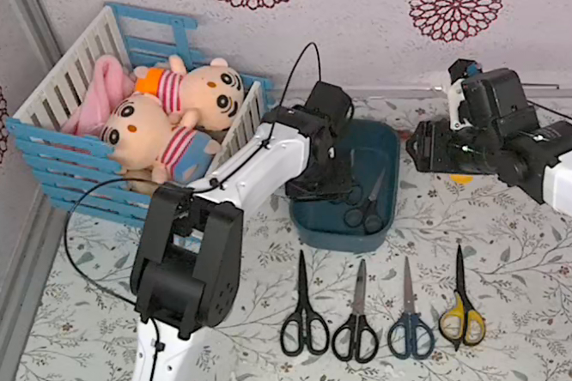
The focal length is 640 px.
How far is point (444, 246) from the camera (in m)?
1.02
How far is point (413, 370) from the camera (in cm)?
90.0
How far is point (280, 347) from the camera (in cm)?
91.3
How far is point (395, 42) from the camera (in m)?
1.22
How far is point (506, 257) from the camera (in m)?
1.02
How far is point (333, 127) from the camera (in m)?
0.89
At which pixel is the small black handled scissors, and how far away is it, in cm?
(372, 222), 104.8 cm
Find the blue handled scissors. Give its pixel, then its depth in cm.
(411, 334), 92.8 cm
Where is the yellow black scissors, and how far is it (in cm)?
(460, 323), 93.5 cm
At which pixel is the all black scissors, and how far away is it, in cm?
(304, 329), 93.0 cm
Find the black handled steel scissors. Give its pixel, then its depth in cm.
(356, 337), 92.3 cm
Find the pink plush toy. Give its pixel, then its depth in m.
(113, 86), 1.059 m
